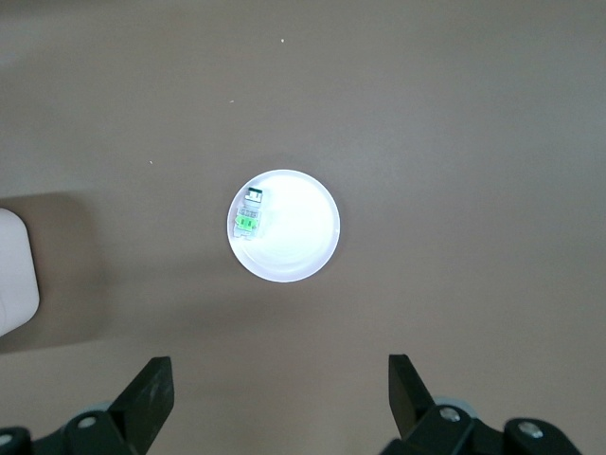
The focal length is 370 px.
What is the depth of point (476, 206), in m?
0.62
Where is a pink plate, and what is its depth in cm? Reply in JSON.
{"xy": [294, 250], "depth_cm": 61.6}
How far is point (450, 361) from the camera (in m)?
0.64
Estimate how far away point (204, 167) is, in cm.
60.3
